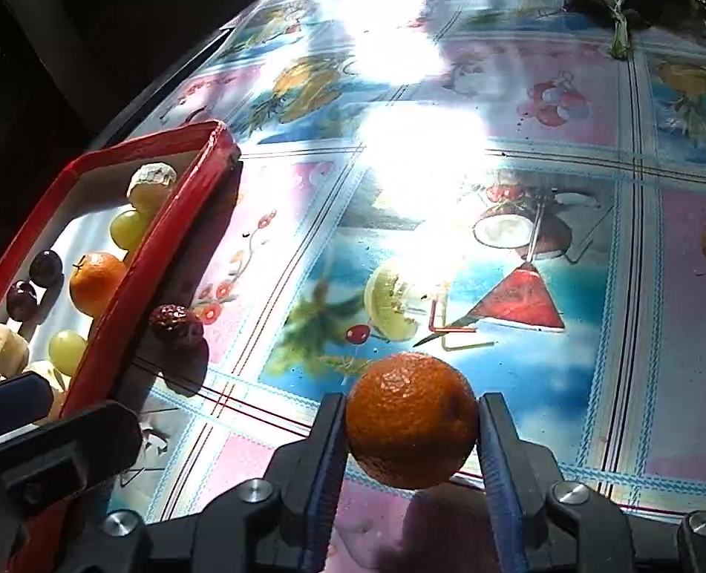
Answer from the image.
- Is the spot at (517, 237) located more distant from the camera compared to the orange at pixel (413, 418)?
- Yes.
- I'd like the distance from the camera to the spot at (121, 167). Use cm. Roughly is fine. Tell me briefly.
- The spot at (121, 167) sits about 32 cm away.
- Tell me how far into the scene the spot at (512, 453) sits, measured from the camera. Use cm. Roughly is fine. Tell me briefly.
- Depth: 9 cm.
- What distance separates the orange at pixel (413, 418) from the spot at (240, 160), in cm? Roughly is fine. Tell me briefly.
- It comes to 24 cm.
